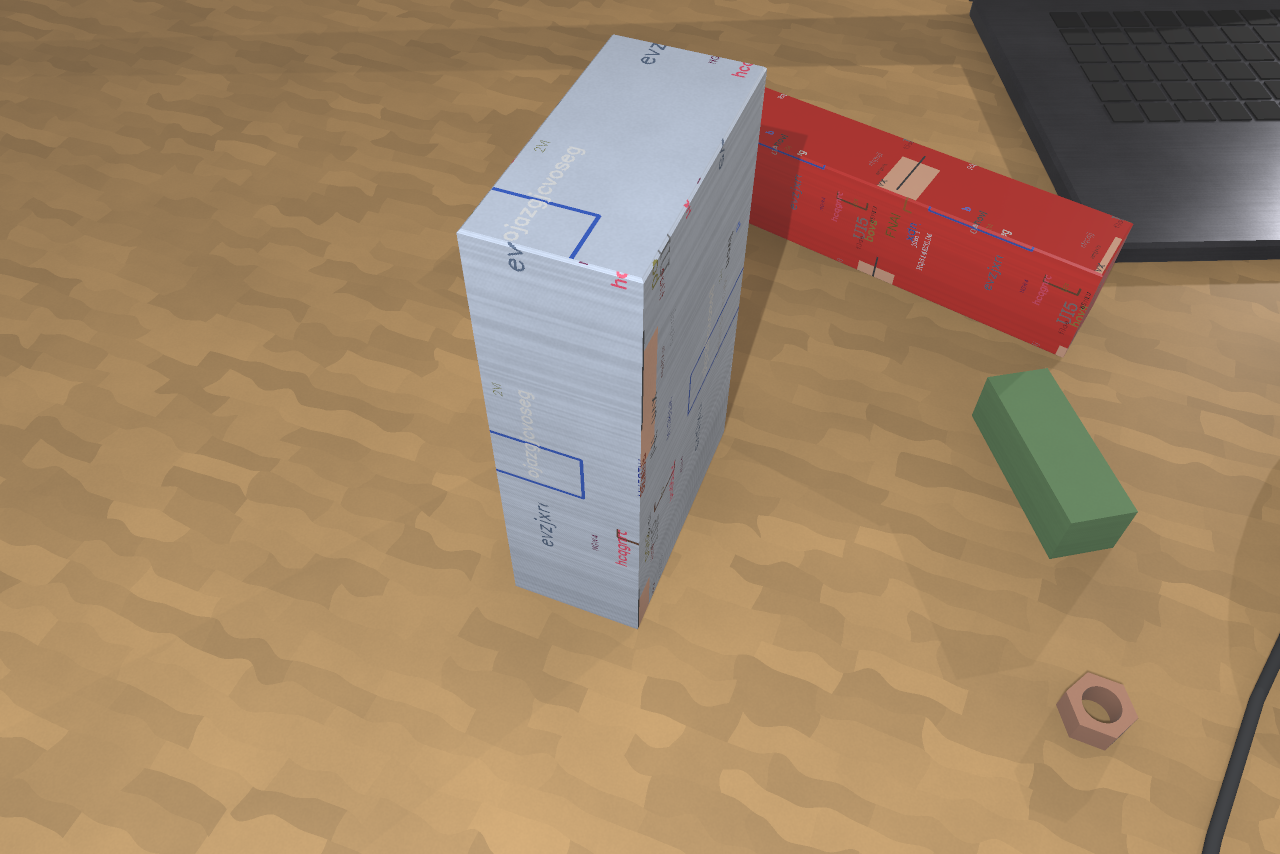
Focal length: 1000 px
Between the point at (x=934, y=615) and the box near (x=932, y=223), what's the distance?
About 16.9 centimeters apart.
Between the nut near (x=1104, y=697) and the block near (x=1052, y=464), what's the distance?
About 8.3 centimeters apart.
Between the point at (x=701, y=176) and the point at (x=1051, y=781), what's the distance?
About 21.6 centimeters apart.
